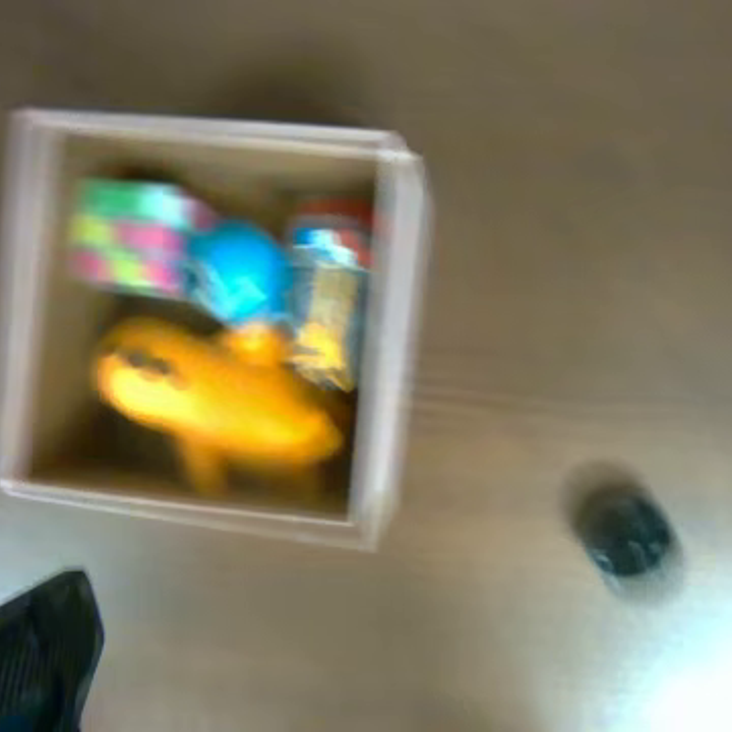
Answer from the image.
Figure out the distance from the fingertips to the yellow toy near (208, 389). Close to 28.2 centimeters.
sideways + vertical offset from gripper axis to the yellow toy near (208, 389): Go 11.3 centimeters left and 8.8 centimeters down.
